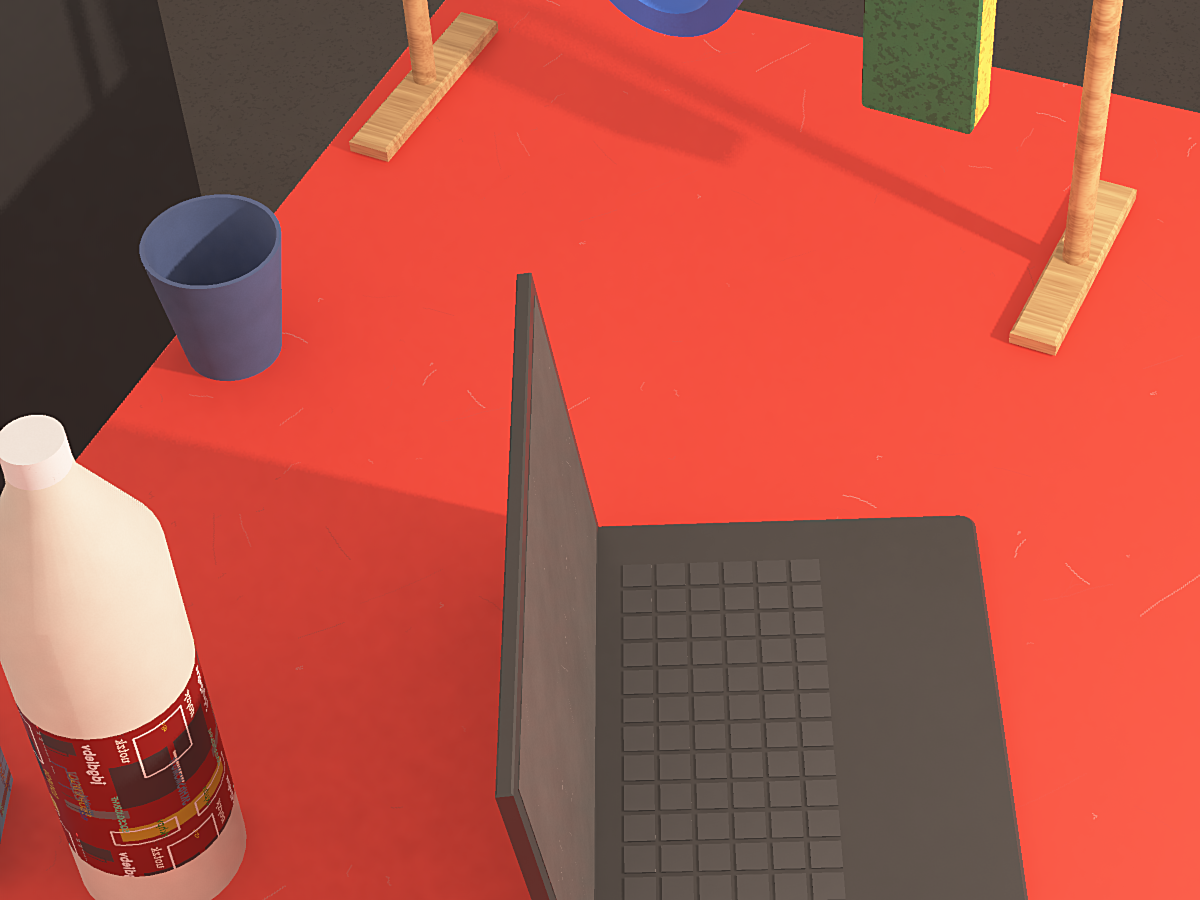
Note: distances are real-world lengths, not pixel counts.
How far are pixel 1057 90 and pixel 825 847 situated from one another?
0.656m

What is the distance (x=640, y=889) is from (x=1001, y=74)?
0.716 m

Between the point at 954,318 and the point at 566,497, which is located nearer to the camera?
the point at 566,497

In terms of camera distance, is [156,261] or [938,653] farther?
[156,261]

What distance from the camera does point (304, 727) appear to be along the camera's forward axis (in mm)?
1298

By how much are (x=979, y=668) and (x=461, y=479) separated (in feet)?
1.092

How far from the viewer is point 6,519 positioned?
1.040m

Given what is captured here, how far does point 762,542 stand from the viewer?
1.357m

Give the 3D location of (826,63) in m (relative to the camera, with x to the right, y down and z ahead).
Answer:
(0.160, -0.273, 1.678)

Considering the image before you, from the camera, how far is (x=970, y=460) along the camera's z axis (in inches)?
55.48

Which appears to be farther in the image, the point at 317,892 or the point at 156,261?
the point at 156,261

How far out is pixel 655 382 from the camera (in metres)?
1.467

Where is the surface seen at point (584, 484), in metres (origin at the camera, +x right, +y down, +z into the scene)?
(-0.009, 0.019, 1.332)

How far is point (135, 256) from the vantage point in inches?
81.77

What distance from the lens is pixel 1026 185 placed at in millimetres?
1577

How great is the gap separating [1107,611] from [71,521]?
0.592 metres

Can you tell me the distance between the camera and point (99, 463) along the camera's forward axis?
1.444 meters
